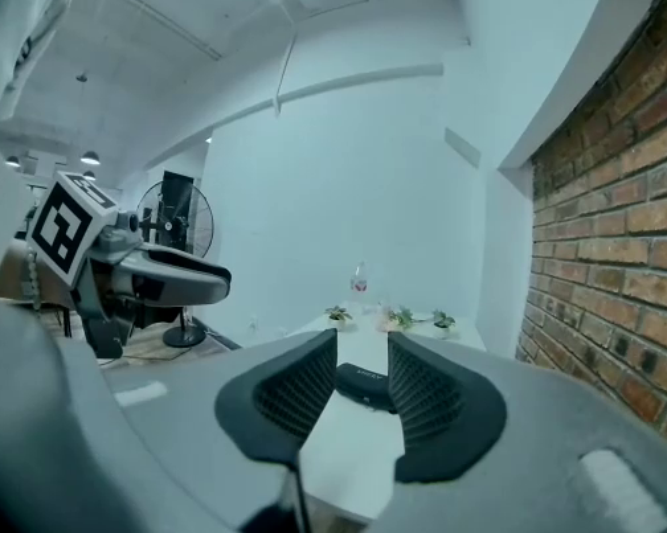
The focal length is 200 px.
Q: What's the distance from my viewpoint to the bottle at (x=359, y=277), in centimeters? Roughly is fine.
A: About 79 cm from the camera.
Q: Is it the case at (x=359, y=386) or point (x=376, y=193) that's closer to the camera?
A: Going with the case at (x=359, y=386).
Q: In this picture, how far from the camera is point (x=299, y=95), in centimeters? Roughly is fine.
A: I'd estimate 117 cm.
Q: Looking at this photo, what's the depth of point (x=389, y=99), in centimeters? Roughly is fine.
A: The camera is 89 cm from point (x=389, y=99).
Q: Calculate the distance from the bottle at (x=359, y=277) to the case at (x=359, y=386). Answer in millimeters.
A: Straight line: 483 mm.
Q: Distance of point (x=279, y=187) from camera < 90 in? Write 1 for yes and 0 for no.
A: 1
